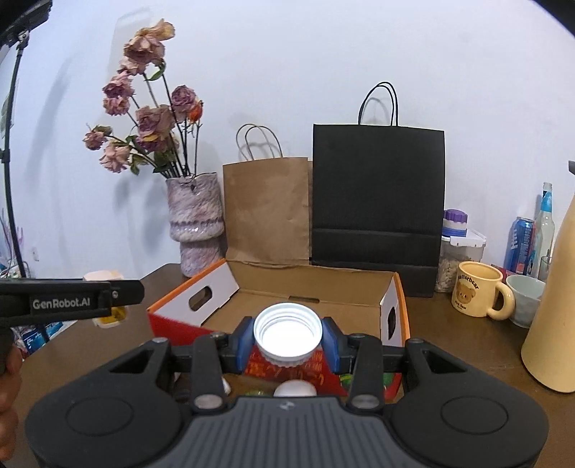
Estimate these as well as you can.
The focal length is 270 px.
Pixel x=318, y=219 sits deeper in the scene than the white jar lid at x=287, y=332, by 35.6 cm.
Measured from the camera, the farther of the yellow mug at x=480, y=293 and pixel x=302, y=255 is pixel x=302, y=255.
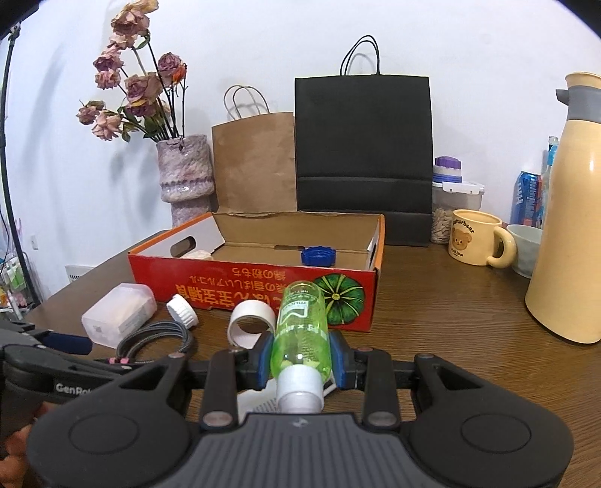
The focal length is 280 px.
Pixel x=445, y=284 sits deeper in the scene than the red box at x=262, y=288, by 7.1 cm.
Measured from the camera, the farther of pixel x=539, y=280 and the green bottle at x=302, y=330 is pixel x=539, y=280.
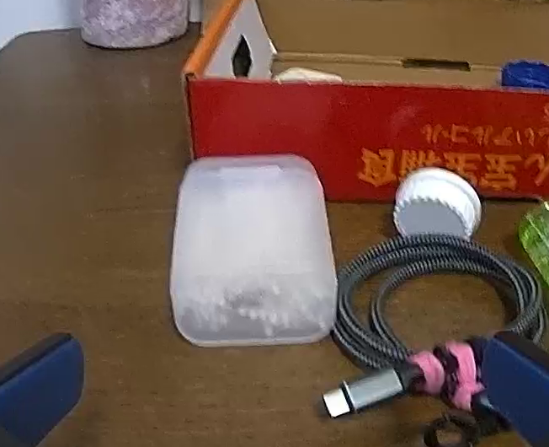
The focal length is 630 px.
Pixel x=44, y=101 sits deeper in the scene than the red cardboard box at x=466, y=148, by 15.6 cm.
Measured from the camera, the farther of pixel x=176, y=35 and pixel x=311, y=381 is pixel x=176, y=35.
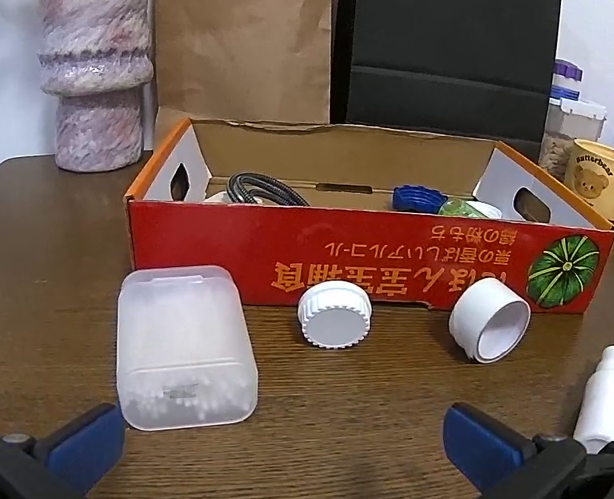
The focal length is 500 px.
The bear mug at x=610, y=178 sits deeper in the scene than the white spray bottle at x=604, y=403, by 30.3 cm.
Measured from the camera, the farther of the frosted plastic case at x=184, y=350 and the white ribbed cap at x=333, y=313 is the white ribbed cap.
